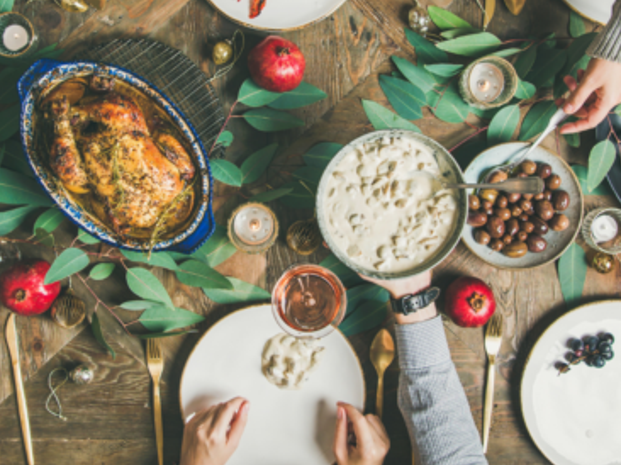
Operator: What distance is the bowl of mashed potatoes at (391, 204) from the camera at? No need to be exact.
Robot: 37 inches
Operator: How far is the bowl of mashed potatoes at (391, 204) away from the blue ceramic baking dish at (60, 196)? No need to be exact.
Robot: 18 inches
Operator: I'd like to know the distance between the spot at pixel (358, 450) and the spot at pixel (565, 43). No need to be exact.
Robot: 27 inches
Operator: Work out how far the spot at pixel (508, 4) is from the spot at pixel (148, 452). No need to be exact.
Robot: 34 inches
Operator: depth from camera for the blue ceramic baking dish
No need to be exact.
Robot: 36 inches
